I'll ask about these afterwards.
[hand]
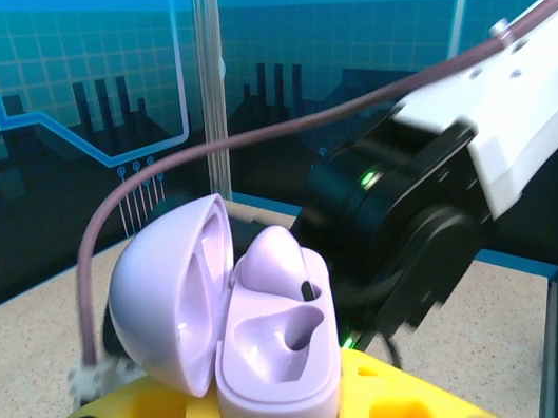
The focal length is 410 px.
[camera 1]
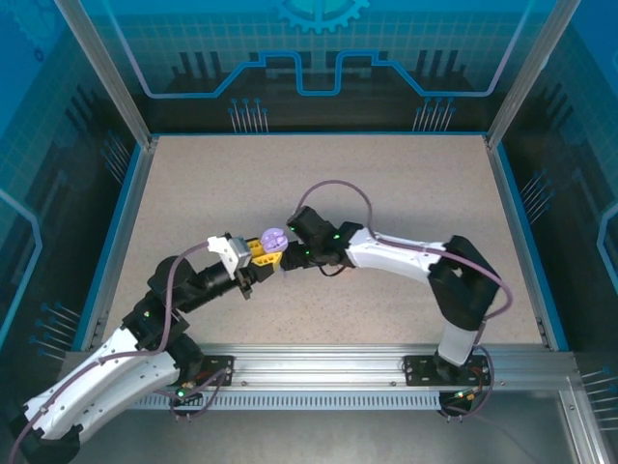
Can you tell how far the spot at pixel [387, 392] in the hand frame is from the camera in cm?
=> Around 6.7 cm.
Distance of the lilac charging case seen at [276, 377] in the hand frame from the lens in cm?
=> Around 6.5 cm.
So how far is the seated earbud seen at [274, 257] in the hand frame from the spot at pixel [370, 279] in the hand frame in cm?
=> Around 9.9 cm.
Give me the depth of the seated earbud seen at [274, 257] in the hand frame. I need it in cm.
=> Around 7.9 cm.
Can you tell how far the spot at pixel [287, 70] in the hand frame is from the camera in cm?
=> Around 84.0 cm.
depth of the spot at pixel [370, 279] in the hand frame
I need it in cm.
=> Around 16.8 cm.
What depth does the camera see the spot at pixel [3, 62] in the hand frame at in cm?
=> Around 59.0 cm.
